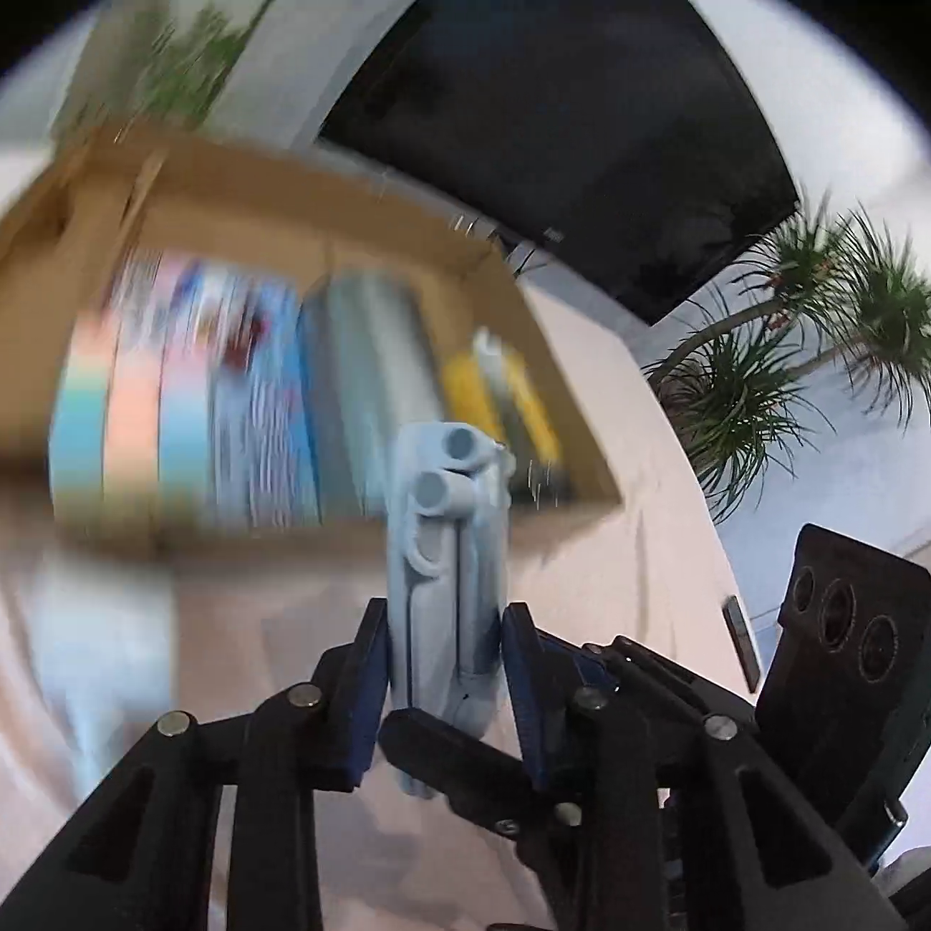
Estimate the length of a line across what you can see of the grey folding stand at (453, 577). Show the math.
Actual span: about 3.4 cm
Endpoints: (387, 574), (506, 581)
Apparent span = sqrt((506 - 387)^2 + (581 - 574)^2) = 119 px
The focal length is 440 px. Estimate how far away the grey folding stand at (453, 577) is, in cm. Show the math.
Distance = focal length * actual span / apparent span = 440 * 3.4 / 119 = 12.6 cm
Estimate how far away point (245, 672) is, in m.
0.181
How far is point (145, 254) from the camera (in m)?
0.243
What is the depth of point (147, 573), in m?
0.173
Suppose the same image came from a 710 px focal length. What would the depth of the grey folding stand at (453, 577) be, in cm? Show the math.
Distance = focal length * actual span / apparent span = 710 * 3.4 / 119 = 20.3 cm
